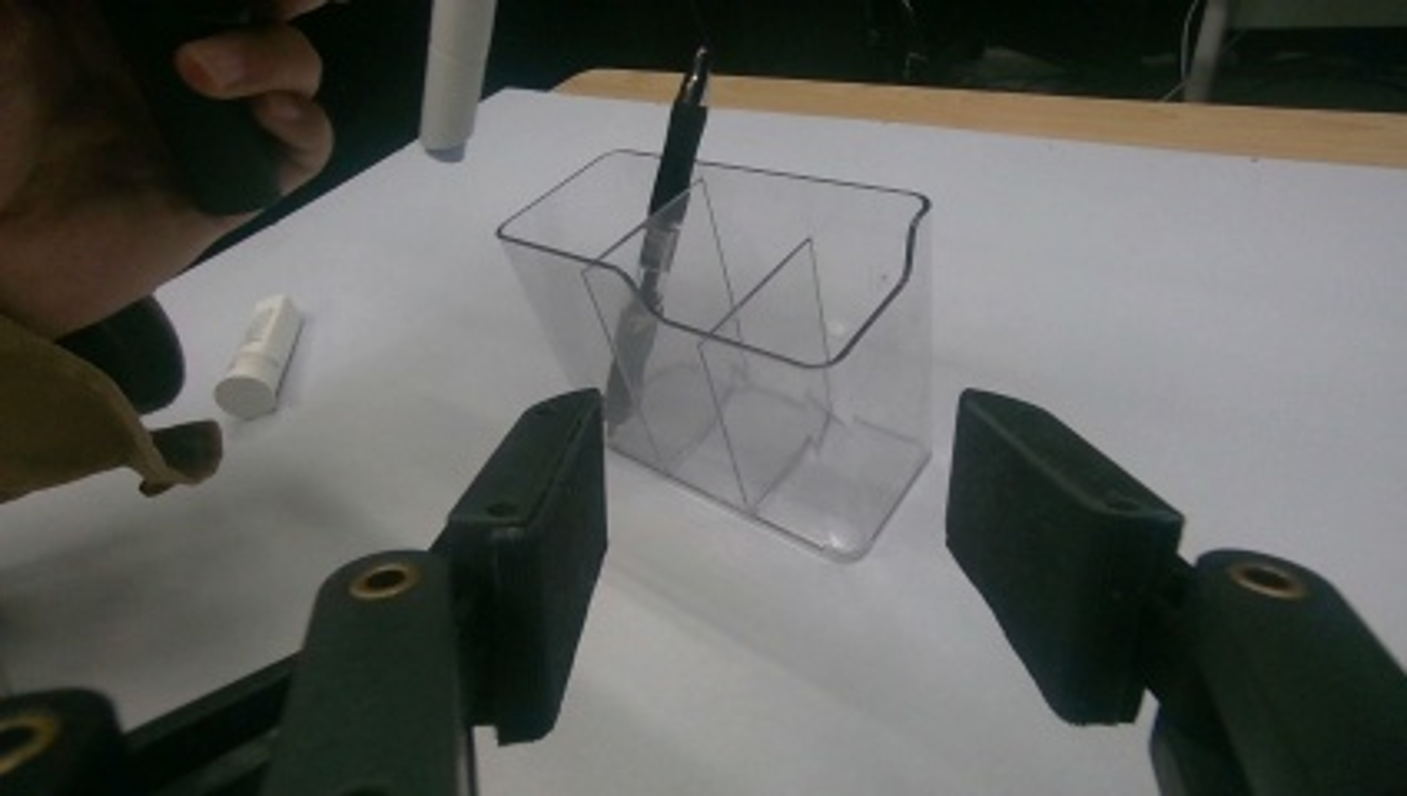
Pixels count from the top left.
**If you faced the camera, which of your ears, right or left, would be farther from the short white cap at (x=257, y=356)?**
left

**To tow the short white cap at (x=257, y=356) toward the nearer side edge of the picture, do you pull it right?**
no

